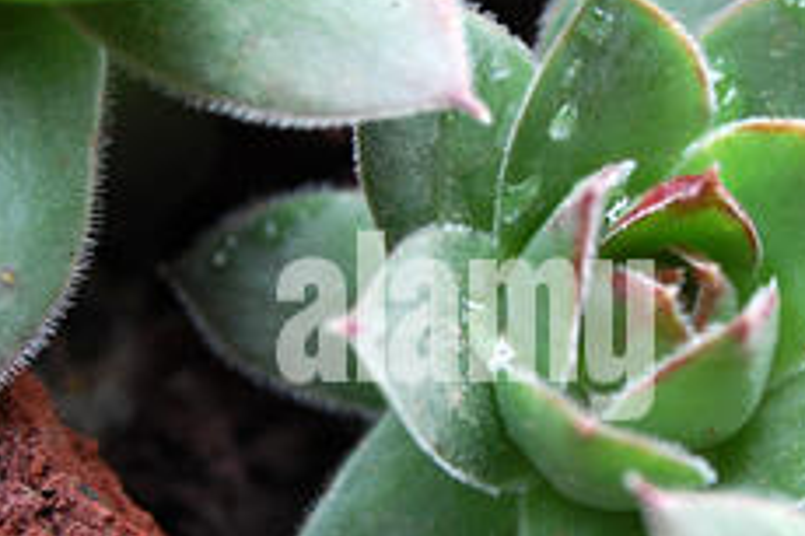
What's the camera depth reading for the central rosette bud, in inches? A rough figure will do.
7 inches
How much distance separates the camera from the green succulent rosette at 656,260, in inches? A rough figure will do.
8 inches
